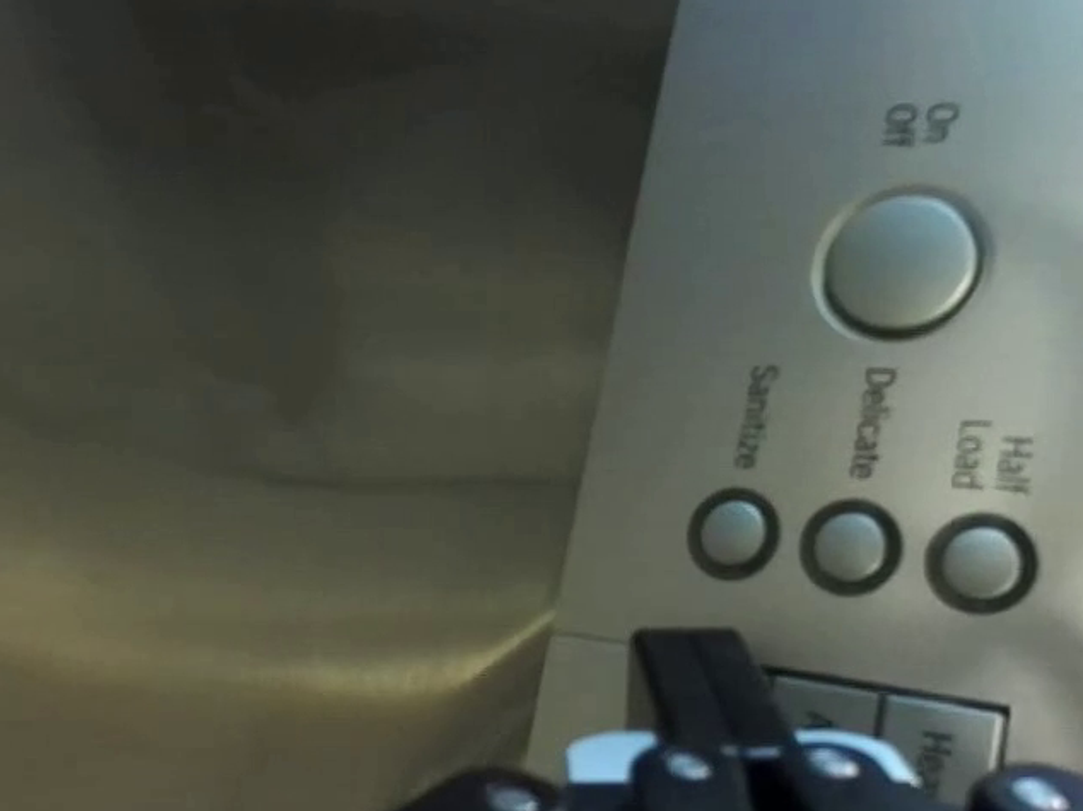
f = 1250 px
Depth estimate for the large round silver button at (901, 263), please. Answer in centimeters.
17.9
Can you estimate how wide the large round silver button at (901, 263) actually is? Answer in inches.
0.8
